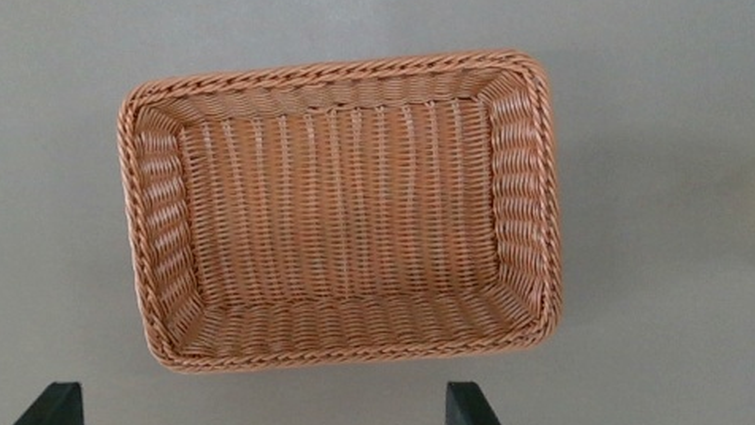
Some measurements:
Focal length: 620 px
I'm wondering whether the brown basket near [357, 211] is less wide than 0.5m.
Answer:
yes
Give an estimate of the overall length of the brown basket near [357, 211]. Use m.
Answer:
0.334
